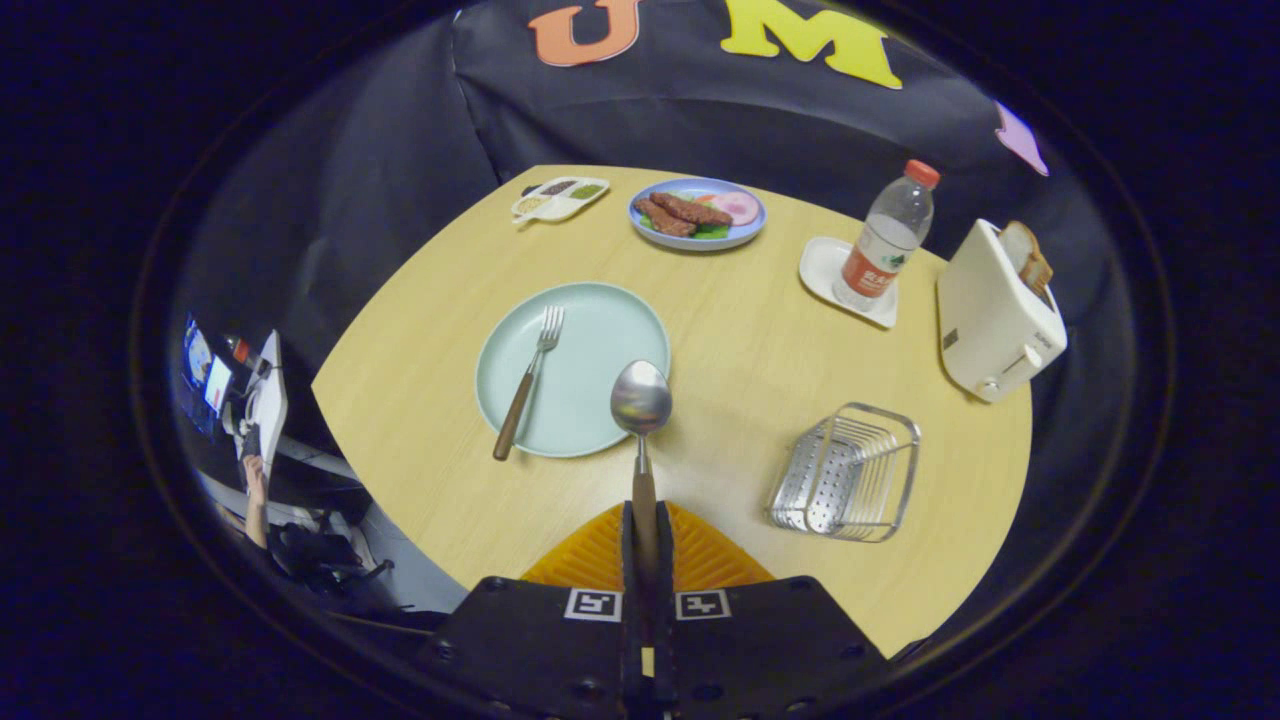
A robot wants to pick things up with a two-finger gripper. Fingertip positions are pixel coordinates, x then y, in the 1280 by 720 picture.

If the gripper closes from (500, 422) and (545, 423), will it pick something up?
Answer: Yes

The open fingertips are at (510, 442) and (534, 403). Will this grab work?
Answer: No

